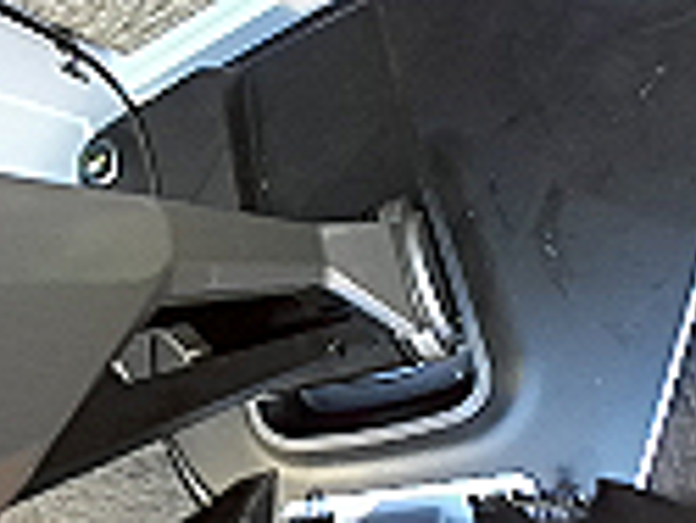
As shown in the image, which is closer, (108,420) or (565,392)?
(108,420)

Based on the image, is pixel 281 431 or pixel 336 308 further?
pixel 281 431

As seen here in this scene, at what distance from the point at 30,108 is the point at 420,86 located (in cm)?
54.9

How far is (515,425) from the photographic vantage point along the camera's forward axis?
36.9cm

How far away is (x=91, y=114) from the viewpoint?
75.3 cm

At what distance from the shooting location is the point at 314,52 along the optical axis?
54.0 cm

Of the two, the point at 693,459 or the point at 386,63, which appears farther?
the point at 693,459

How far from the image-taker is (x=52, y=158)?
671 millimetres

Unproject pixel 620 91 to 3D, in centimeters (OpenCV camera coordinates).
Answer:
(20.7, -12.9, 36.8)

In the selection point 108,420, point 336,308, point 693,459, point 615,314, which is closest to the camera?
point 108,420

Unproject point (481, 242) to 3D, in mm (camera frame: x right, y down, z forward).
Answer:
(109, -16, 396)

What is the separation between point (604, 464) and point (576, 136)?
0.803ft

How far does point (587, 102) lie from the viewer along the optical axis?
0.377m

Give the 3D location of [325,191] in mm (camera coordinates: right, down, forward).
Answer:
(-22, -70, 490)

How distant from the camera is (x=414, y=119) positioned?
0.435 metres

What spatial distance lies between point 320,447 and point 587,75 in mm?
371

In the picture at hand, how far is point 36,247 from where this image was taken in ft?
0.358

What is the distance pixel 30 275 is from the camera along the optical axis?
0.347 ft

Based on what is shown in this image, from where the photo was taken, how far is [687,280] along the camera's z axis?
1.103 ft

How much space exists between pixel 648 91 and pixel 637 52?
0.107ft

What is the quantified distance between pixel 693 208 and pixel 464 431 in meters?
0.232

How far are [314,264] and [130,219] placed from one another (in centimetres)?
11.7

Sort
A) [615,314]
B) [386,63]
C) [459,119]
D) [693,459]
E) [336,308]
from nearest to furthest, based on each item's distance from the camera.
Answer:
1. [336,308]
2. [615,314]
3. [459,119]
4. [386,63]
5. [693,459]
